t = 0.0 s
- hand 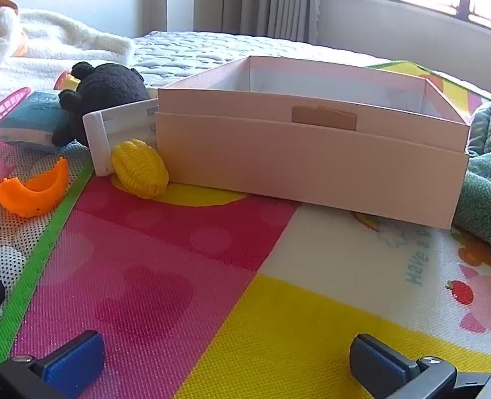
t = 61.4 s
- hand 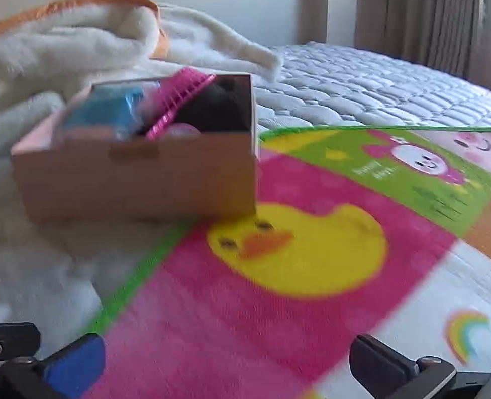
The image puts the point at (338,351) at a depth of 7.0 inches.
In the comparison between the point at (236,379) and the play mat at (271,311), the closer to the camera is the point at (236,379).
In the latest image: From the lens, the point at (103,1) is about 19.7 inches away.
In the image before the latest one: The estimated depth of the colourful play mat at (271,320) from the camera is 6.3 inches.
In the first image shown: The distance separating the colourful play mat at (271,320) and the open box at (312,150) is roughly 4.2 inches.
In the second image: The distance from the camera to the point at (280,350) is 7.0 inches.
